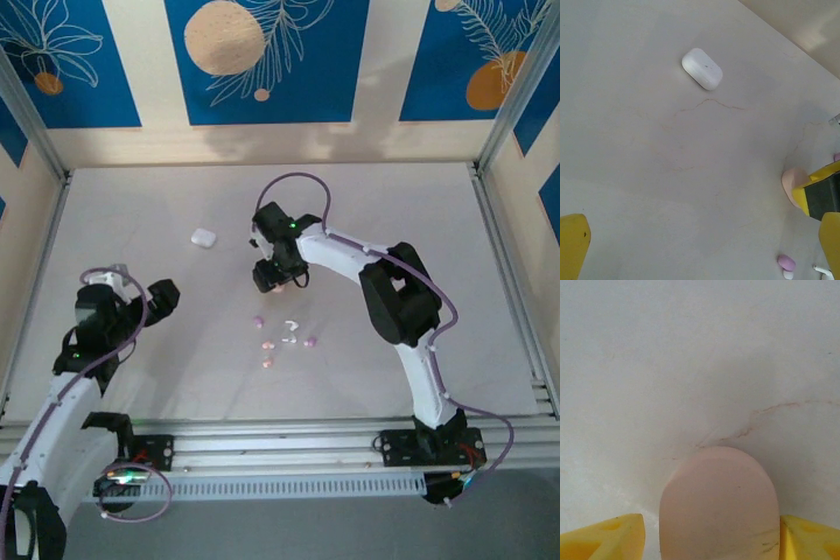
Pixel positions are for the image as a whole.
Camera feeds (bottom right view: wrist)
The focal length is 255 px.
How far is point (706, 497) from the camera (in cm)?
8.5
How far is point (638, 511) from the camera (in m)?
0.11
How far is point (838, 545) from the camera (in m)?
0.07
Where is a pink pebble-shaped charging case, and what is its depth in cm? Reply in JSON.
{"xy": [720, 520], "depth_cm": 8.4}
